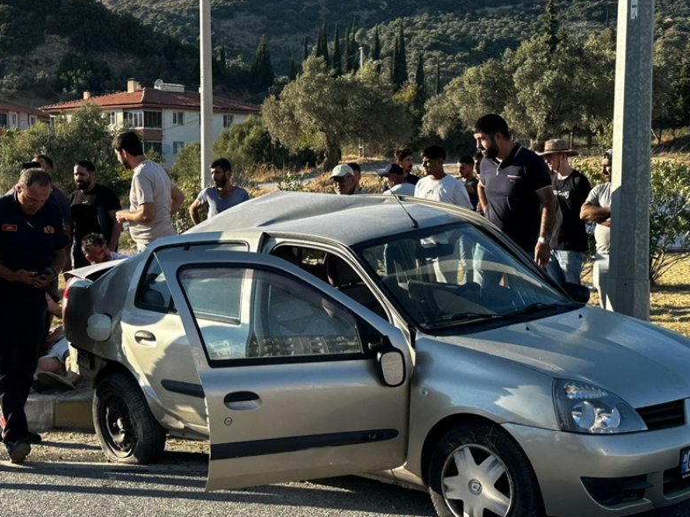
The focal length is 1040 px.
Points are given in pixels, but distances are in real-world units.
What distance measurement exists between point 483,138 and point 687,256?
8.74m

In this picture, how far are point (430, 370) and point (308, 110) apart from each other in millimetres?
55998

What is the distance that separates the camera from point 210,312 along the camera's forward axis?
218 inches

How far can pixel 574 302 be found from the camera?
601 cm

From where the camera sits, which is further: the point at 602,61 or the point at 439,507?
the point at 602,61

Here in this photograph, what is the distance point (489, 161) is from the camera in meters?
8.00

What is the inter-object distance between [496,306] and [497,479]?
1087 millimetres

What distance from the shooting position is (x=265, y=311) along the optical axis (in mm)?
5349

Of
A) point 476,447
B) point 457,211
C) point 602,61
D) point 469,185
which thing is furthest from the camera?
point 602,61

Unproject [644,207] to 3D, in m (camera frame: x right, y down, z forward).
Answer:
(2.24, -0.38, 7.81)

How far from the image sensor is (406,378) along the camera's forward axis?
5031mm

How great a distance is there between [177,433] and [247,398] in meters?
1.23

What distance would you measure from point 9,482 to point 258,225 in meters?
2.15

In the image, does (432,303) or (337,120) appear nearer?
(432,303)

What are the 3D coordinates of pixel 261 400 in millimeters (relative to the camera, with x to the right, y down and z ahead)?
(-404, 689, 4997)

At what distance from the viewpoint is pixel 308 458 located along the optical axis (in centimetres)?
504

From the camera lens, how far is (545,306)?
19.0 ft

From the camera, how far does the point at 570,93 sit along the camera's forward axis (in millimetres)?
56082

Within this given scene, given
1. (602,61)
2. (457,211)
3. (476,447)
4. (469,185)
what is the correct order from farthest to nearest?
(602,61)
(469,185)
(457,211)
(476,447)

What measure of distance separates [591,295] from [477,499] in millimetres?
8507

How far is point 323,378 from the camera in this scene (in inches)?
197

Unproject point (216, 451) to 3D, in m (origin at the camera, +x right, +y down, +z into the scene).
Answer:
(-0.61, 0.93, 4.94)

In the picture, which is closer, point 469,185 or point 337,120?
point 469,185
